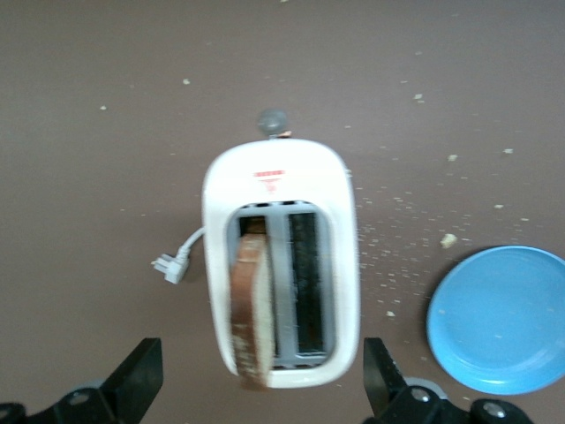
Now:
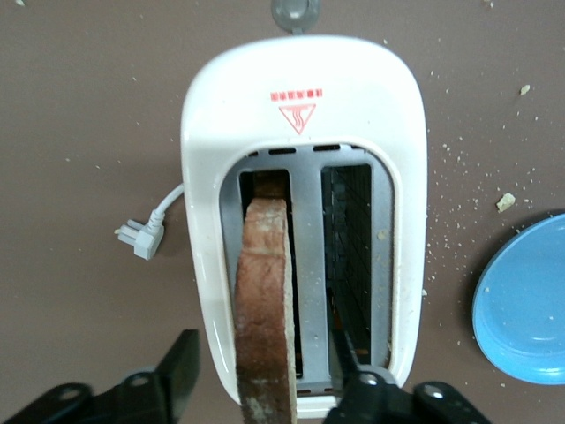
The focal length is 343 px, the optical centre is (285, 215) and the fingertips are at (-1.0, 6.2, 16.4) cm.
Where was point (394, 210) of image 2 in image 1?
[331, 240]
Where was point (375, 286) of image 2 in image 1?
[324, 291]
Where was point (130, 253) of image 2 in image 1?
[162, 279]
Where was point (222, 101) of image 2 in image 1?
[227, 177]
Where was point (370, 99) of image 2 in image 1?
[311, 175]
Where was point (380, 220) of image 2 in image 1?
[324, 246]
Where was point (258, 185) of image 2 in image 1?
[249, 225]
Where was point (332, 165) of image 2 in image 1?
[292, 213]
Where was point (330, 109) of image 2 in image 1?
[290, 181]
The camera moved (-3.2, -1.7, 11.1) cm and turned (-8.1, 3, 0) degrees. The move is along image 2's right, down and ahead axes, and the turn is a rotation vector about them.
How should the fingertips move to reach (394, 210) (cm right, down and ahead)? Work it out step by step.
In image 1: (331, 240)
Lens distortion: small
With the camera's turn undone = (331, 240) rotated by (8.1, -3, 0) degrees = (313, 191)
Disparity in x = 313 − 394 = -81 px
Pixels from centre = 313 − 285 = 28 px
Depth = (focal length × move right − pixels from centre × move ahead) / disparity = (343 × (-3.2) − 28 × 11.1) / (-81) = (-1097.6 − 310.8) / (-81) = -1408.4 / (-81) = 17.4 cm
Right of the camera = (x − centre x) × depth / focal length = (394 − 285) × 17.4 / 343 = 5.5 cm
Down from the camera = (y − centre y) × depth / focal length = (210 − 215) × 17.4 / 343 = -0.3 cm
Offset = (right, down, depth) − fingertips = (5.5, -0.3, 17.4) − (-1.0, 6.2, 16.4) = (6.5, -6.5, 1.0) cm
Would the fingertips close on that exact spot? no
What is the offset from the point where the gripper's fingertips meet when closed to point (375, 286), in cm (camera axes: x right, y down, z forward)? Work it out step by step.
In image 1: (324, 291)
Lens distortion: small
With the camera's turn undone = (324, 291) rotated by (8.1, -3, 0) degrees = (305, 241)
Disparity in x = 305 − 375 = -70 px
Pixels from centre = 305 − 285 = 20 px
Depth = (focal length × move right − pixels from centre × move ahead) / disparity = (343 × (-3.2) − 20 × 11.1) / (-70) = (-1097.6 − 222) / (-70) = -1319.6 / (-70) = 18.9 cm
Right of the camera = (x − centre x) × depth / focal length = (375 − 285) × 18.9 / 343 = 5.0 cm
Down from the camera = (y − centre y) × depth / focal length = (286 − 215) × 18.9 / 343 = 3.9 cm
Offset = (right, down, depth) − fingertips = (5.0, 3.9, 18.9) − (-1.0, 6.2, 16.4) = (6.0, -2.3, 2.5) cm
Would the fingertips close on that exact spot? no
